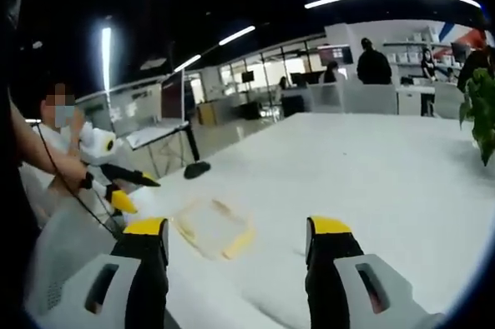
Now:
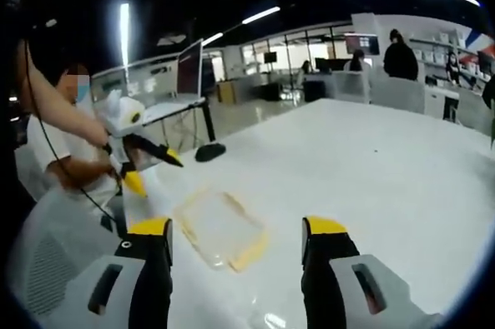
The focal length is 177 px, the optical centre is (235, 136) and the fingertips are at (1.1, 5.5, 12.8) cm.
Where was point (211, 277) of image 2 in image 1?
[208, 266]
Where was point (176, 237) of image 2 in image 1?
[172, 236]
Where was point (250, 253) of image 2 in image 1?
[239, 244]
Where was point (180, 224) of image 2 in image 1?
[178, 227]
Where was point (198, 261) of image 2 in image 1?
[196, 254]
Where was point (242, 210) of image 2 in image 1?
[230, 212]
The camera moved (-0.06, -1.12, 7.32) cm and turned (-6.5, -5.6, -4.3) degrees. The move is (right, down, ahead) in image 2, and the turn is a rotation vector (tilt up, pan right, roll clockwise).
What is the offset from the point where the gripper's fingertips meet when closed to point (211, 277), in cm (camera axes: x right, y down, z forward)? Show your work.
Same point in image 1: (208, 266)
Lens distortion: too large to triangulate
Depth ≈ 18.3 cm
Right of the camera ≈ -3.3 cm
Down from the camera ≈ 19.4 cm
Offset = (right, down, depth) - fingertips = (-3.3, 19.4, 18.3) - (1.1, 5.5, 12.8) = (-4.4, 13.9, 5.5) cm
Between the fingers? no
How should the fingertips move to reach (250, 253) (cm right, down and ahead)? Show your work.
Same point in image 1: (239, 244)
Lens distortion: too large to triangulate
Depth ≈ 21.6 cm
Right of the camera ≈ 2.0 cm
Down from the camera ≈ 17.1 cm
Offset = (right, down, depth) - fingertips = (2.0, 17.1, 21.6) - (1.1, 5.5, 12.8) = (0.9, 11.6, 8.8) cm
Between the fingers? no
